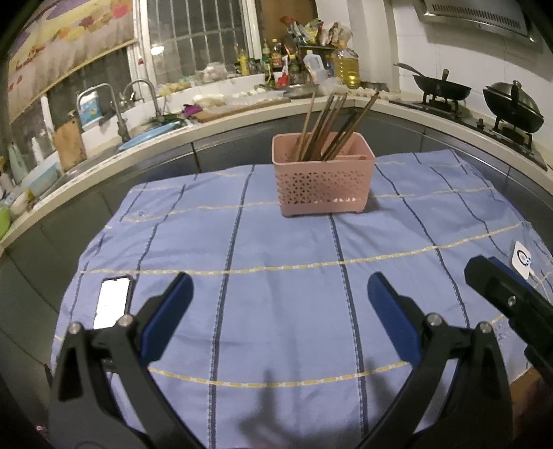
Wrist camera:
Query: how far the surface at (163, 91) from the surface at (208, 190)
Result: The actual distance between the surface at (163, 91) and the surface at (208, 190) is close to 0.897 metres.
Query: How far from the camera would you say the surface at (330, 324) is?
Result: From the viewpoint of this photo, the surface at (330, 324) is 0.223 metres away.
Query: Camera-to-surface at (404, 99) range?
Result: The estimated depth of the surface at (404, 99) from the camera is 0.858 metres.
